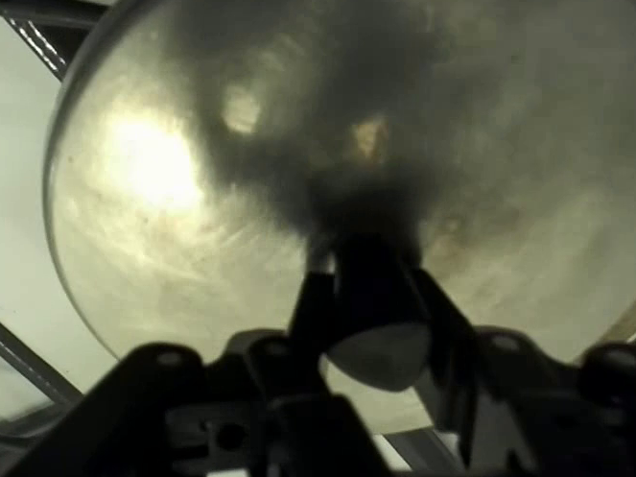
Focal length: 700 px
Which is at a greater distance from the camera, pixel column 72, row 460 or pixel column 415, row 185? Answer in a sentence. That's pixel column 415, row 185.
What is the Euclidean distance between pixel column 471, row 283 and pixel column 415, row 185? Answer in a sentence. They're about 0.032 meters apart.
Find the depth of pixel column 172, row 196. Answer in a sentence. The depth is 0.155 meters.
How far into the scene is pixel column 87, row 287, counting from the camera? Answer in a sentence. It's roughly 0.169 meters from the lens.
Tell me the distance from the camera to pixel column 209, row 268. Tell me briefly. Close to 0.167 meters.
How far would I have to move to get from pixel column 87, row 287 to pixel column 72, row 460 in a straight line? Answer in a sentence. I get 0.080 meters.
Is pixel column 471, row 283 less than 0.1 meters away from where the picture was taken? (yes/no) No
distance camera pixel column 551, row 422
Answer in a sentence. The depth is 0.103 meters.
